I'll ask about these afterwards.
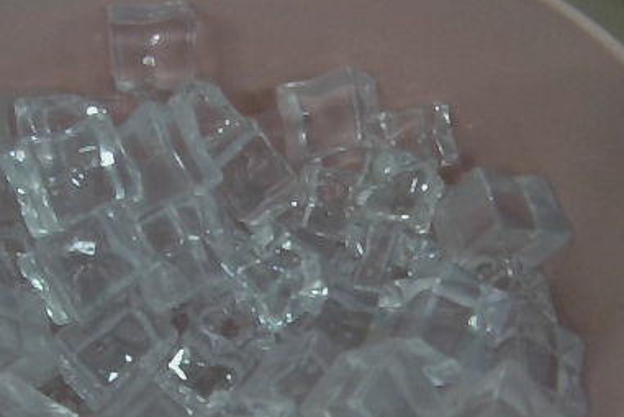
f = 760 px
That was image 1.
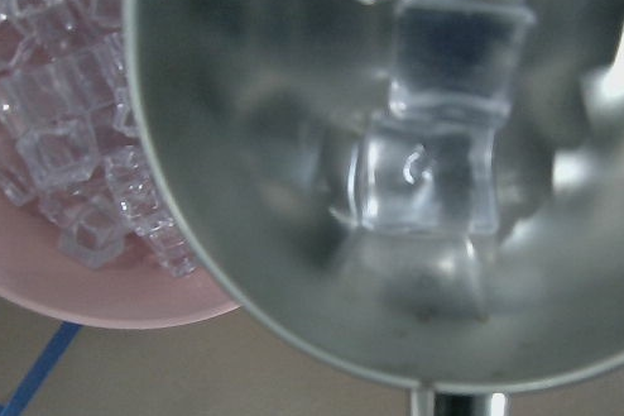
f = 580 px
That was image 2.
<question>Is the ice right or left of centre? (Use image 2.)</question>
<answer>Right.</answer>
